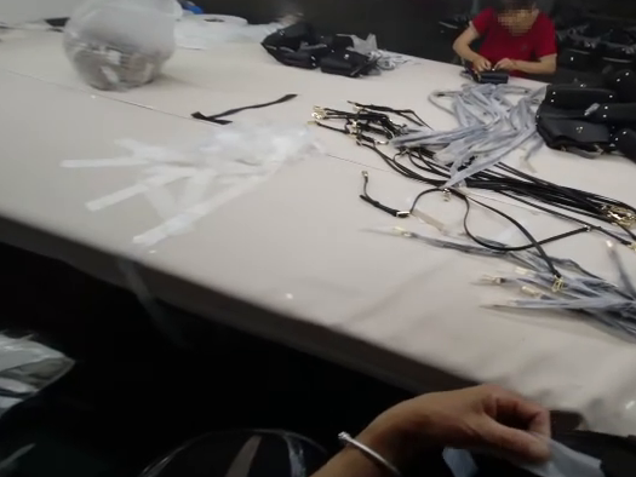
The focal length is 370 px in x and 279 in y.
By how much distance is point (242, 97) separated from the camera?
1.432 metres

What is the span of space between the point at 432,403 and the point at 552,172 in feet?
3.160

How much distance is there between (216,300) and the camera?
0.794 m

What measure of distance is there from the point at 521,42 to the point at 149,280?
201.3 cm

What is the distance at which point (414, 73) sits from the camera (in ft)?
5.356

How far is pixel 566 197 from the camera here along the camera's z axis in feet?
2.682

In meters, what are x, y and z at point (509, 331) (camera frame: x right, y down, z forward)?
(0.318, 0.213, 0.571)

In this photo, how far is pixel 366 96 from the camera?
140.8 centimetres

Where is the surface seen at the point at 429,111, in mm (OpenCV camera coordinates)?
(389, -606, 1266)

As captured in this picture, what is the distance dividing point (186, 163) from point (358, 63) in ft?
3.368

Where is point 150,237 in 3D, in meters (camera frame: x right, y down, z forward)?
(-0.304, -0.005, 0.906)

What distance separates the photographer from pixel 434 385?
0.583m

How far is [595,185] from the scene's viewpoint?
33.55 inches

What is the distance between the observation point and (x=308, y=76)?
1612 mm

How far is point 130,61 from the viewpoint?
1460 millimetres
